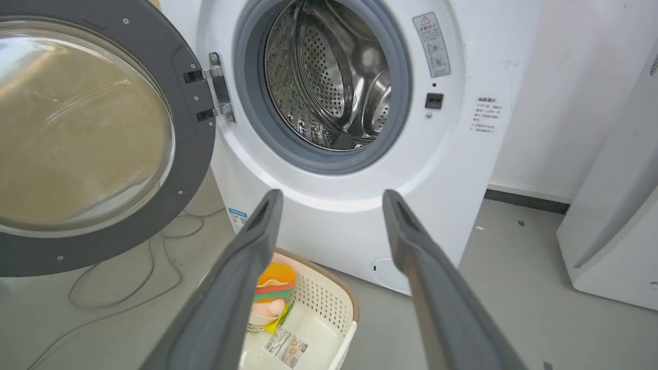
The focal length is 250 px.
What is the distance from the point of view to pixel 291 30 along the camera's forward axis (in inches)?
29.53

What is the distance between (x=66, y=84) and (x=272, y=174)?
368 mm

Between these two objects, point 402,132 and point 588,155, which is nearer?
point 402,132

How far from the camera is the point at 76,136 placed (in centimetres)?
37.5

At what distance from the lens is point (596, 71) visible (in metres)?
0.600

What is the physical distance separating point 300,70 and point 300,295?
0.660m

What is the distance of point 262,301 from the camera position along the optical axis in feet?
1.680

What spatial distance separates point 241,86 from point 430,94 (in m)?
0.352

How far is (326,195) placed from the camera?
548mm

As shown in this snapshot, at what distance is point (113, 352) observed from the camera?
546 millimetres

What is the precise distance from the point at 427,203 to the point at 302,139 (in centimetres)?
32.5

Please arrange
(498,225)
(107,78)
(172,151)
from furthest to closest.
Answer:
(498,225)
(172,151)
(107,78)

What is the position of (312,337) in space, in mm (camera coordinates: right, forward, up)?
(-33, 546, -339)

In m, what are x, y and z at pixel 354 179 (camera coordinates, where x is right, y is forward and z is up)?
(0.053, 0.498, 0.006)

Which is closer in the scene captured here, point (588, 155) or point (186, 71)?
point (186, 71)

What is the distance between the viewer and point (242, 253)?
78 millimetres

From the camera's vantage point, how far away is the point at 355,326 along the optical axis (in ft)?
1.372

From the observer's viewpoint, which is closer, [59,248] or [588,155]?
[59,248]

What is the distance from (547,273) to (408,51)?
69.8cm

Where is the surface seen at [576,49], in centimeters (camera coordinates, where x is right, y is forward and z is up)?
(61.9, 59.7, 33.1)

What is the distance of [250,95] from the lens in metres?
0.511

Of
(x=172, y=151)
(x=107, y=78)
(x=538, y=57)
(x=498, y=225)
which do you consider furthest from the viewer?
(x=498, y=225)

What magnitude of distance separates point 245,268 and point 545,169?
98.8cm
